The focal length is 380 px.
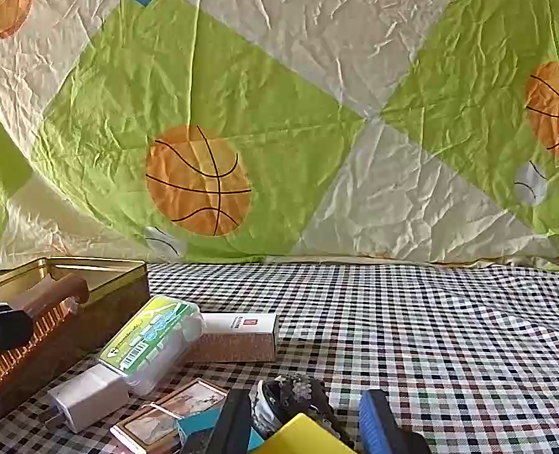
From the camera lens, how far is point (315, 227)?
0.52 meters

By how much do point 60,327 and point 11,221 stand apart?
53.8cm

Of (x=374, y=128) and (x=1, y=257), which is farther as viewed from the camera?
(x=1, y=257)

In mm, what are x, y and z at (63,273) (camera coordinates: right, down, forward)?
(-289, 49, 447)

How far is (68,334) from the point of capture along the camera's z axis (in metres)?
0.27

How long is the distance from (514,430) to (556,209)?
432 millimetres

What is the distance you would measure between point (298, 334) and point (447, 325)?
0.479 feet

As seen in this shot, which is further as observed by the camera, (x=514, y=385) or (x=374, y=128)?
(x=374, y=128)

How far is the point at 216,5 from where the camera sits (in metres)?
0.48

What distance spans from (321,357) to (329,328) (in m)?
0.05

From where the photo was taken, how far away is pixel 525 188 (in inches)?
18.64

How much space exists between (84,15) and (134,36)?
115 millimetres

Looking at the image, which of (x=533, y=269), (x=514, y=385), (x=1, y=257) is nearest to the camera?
(x=514, y=385)

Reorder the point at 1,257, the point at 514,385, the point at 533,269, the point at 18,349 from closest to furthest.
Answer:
1. the point at 18,349
2. the point at 514,385
3. the point at 533,269
4. the point at 1,257

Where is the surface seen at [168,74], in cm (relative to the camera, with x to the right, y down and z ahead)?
(-15.7, -22.2, 49.6)

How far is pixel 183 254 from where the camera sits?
0.56 metres

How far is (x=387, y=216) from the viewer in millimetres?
506

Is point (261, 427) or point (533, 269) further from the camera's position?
point (533, 269)

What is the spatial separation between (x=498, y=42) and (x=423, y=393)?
1.660 feet

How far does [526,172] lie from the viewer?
0.47 m

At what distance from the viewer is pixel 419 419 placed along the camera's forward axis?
19.7 centimetres

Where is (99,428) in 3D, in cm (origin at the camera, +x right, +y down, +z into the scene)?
(-11.6, 12.0, 19.4)

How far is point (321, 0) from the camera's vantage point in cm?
46.7
